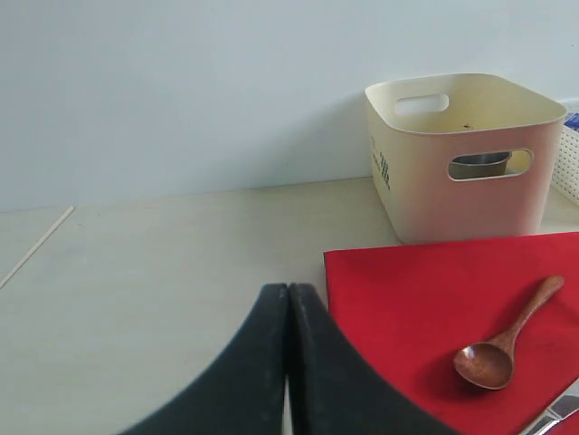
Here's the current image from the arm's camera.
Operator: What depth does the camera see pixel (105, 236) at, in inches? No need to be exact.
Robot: 24 inches
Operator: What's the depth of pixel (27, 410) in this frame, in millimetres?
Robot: 359 millimetres
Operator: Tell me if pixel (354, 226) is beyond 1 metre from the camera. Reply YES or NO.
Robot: NO
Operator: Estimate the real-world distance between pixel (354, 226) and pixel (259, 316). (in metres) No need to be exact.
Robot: 0.47 metres
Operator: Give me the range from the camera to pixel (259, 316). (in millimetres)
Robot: 95 millimetres
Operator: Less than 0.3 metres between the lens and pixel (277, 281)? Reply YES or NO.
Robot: NO
